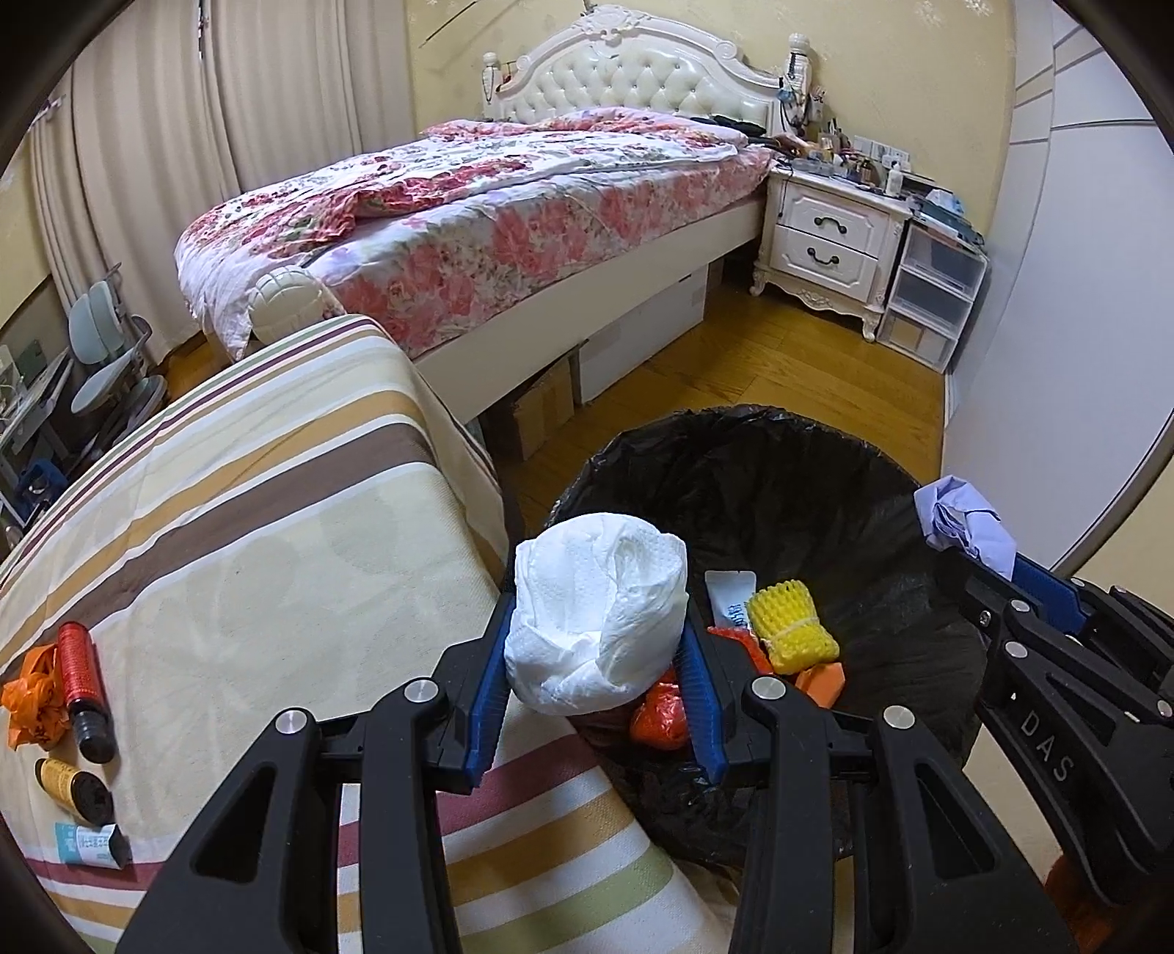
Before the grasp: does the crumpled white tissue wad at (598, 608) fit within a 9 cm grip aperture? Yes or no?
Answer:
yes
what depth is the floral bed at (476, 198) at
Give it in centimetres.
Answer:
roughly 58 cm
Between the blue cloth at (964, 522) and the white nightstand at (828, 235), how far is it in centimetres?
Answer:
roughly 163 cm
Pick the farther one: the striped table at (242, 528) or the black-lined trash bin at (770, 470).
Answer:
the black-lined trash bin
What's the distance between the floral bed at (476, 198) and the black-lined trash bin at (770, 470) in centimetres?
Answer:
roughly 61 cm
